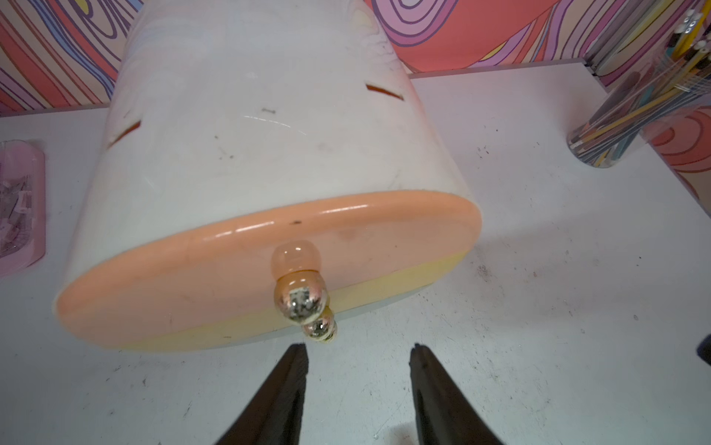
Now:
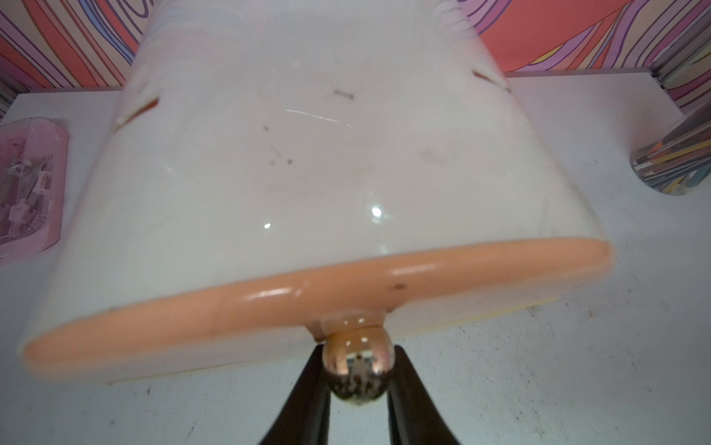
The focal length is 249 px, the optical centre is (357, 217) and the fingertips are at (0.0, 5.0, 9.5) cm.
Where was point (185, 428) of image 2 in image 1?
[181, 409]
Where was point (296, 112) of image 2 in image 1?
[237, 122]
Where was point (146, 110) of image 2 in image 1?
[132, 130]
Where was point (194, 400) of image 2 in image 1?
[188, 384]
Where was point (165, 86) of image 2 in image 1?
[144, 112]
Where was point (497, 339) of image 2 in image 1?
[456, 303]
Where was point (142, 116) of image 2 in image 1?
[129, 134]
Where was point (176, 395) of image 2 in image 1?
[171, 382]
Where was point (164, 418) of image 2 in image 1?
[161, 403]
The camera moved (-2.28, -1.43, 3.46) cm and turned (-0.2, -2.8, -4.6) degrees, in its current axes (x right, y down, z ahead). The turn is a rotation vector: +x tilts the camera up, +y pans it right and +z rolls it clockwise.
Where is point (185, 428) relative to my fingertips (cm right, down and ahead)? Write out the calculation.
In image 1: (181, 409)
Lens distortion: small
Without the rotation = (181, 409) rotated by (0.2, 2.8, 4.6) degrees = (185, 388)
Parallax in y = 388 − 428 = -40 px
Pixels from centre = 388 − 217 = 171 px
Depth = (focal length × move down − pixels from centre × move ahead) ÷ parallax = (249 × (-1.43) − 171 × 3.46) ÷ (-40) = (-356.07 − 591.66) ÷ (-40) = -947.73 ÷ (-40) = 23.7 cm
Right of the camera ≈ -16.4 cm
Down from the camera ≈ 18.8 cm
Offset = (right, down, depth) − fingertips = (-16.4, 18.8, 23.7) − (0.0, 5.0, 9.5) = (-16.4, 13.8, 14.2) cm
Would the fingertips close on that exact spot? no
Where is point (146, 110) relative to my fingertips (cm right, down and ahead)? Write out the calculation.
In image 1: (132, 130)
Lens distortion: small, but non-square pixels can throw off triangulation
Depth ≈ 7.6 cm
Right of the camera ≈ -6.5 cm
Down from the camera ≈ -3.1 cm
Offset = (right, down, depth) − fingertips = (-6.5, -3.1, 7.6) − (0.0, 5.0, 9.5) = (-6.5, -8.1, -1.9) cm
Would the fingertips close on that exact spot? no
